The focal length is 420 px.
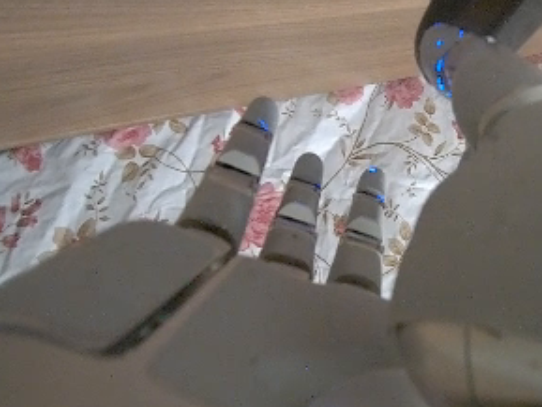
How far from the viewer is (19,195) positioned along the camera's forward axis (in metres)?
0.605

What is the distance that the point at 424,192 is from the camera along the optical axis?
544 millimetres

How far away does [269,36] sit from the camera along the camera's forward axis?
46.1 centimetres

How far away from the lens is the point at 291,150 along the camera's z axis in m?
0.588

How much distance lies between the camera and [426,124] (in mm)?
571

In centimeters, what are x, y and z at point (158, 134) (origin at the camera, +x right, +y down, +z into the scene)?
(-13.2, -8.3, 60.7)

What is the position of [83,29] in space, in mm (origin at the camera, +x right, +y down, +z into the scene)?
(-148, -137, 419)

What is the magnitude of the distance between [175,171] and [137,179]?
43 millimetres

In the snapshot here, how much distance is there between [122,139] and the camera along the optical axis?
606mm

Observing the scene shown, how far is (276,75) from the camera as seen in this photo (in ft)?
1.767

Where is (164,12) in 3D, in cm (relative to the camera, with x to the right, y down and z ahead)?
(-8.5, -15.5, 40.8)

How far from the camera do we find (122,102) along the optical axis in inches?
21.38

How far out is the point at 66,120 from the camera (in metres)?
0.561

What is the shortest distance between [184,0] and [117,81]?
0.452 feet
